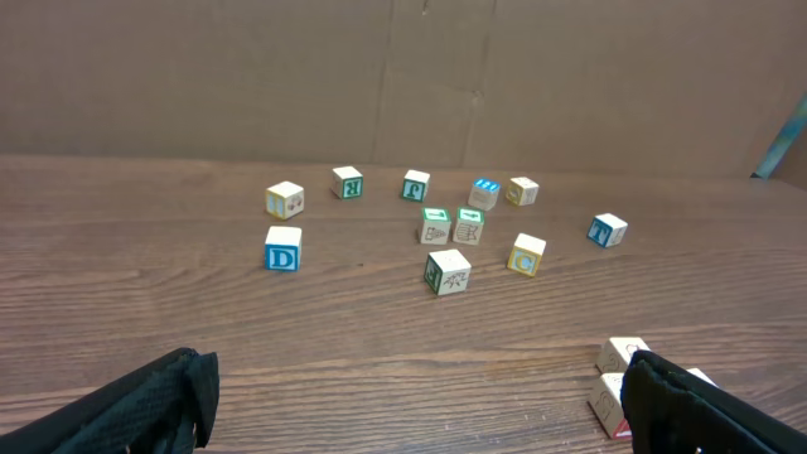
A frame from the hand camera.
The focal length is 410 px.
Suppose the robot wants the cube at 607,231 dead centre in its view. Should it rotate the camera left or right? Right
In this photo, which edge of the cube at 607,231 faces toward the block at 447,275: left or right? Left
